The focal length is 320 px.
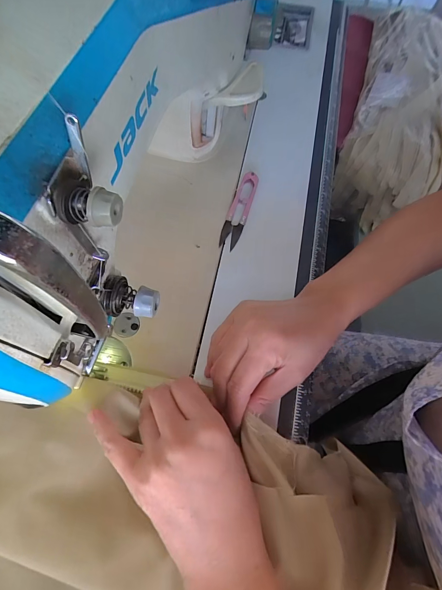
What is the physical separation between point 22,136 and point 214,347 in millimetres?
203

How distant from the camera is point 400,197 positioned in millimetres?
618

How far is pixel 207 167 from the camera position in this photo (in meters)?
0.385

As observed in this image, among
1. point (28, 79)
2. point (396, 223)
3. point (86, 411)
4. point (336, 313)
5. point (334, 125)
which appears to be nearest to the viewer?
point (28, 79)

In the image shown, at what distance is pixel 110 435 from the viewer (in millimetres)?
215

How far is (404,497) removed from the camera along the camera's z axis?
324mm

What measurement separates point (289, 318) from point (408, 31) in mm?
857

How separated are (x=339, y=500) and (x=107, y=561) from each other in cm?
18.3

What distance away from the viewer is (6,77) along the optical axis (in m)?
0.117

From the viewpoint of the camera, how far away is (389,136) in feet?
2.011

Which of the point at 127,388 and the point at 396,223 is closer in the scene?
the point at 127,388

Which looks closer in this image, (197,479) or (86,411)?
(197,479)

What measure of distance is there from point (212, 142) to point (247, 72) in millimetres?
80

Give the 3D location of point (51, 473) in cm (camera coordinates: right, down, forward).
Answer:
(-11.3, 11.9, 21.4)

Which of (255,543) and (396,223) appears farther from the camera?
(396,223)

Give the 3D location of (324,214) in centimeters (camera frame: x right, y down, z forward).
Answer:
(12.1, -9.4, 37.3)

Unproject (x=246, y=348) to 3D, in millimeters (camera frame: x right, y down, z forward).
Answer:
(19, 40, 238)

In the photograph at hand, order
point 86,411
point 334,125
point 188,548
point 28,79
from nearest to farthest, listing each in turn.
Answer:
1. point 28,79
2. point 188,548
3. point 86,411
4. point 334,125

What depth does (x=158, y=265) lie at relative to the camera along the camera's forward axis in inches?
12.81

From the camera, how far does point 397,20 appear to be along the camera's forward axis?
0.722 m

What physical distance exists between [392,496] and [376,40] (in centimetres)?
89.6

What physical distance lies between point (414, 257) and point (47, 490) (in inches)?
13.37

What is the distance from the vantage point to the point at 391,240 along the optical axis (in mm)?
304
